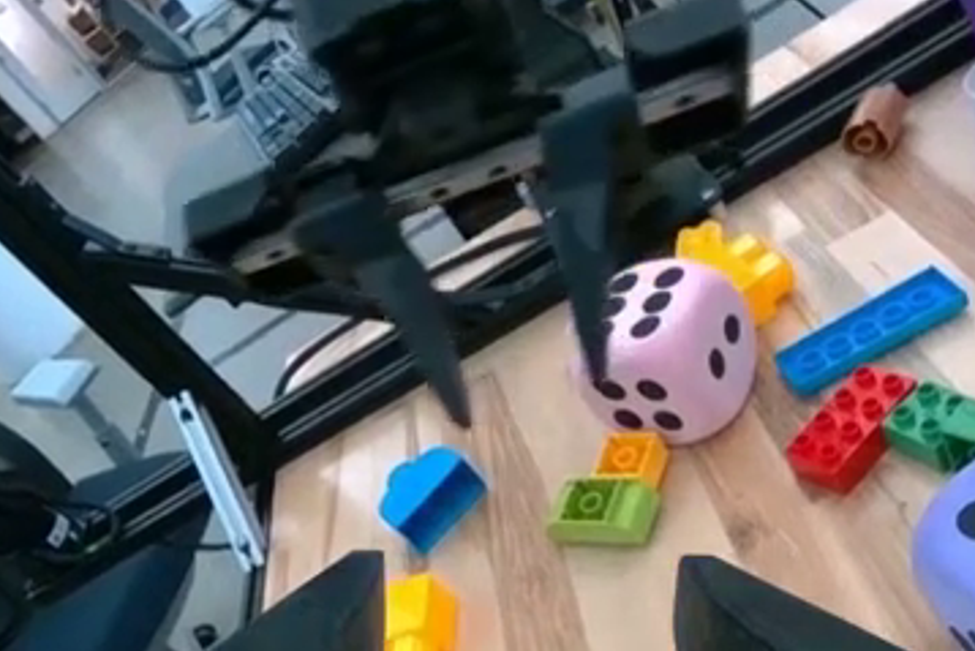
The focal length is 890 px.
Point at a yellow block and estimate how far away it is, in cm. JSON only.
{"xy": [423, 608], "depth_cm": 49.7}
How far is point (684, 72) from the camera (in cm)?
25.8
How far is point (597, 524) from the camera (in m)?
0.481
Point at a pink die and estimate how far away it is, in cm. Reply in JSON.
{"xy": [682, 336], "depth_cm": 46.8}
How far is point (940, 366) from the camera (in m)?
0.450
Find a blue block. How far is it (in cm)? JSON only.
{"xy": [924, 300], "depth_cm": 46.5}
